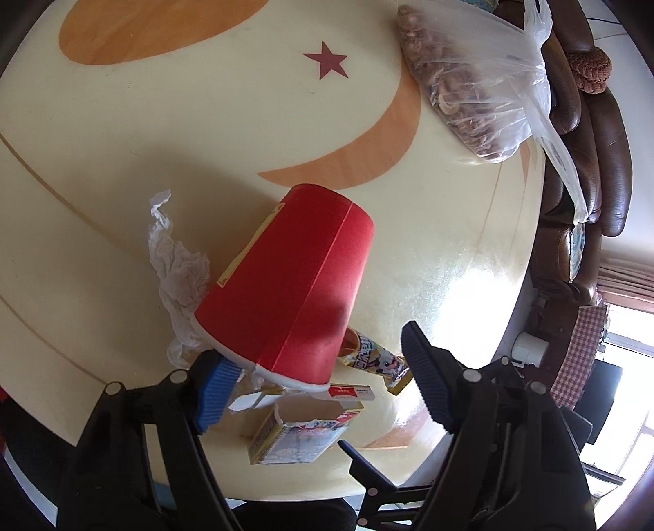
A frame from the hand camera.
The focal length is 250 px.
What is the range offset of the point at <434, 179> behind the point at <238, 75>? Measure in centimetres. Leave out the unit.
8.6
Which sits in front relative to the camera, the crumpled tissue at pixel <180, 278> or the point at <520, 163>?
crumpled tissue at pixel <180, 278>
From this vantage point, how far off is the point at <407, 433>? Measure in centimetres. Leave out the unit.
26.5
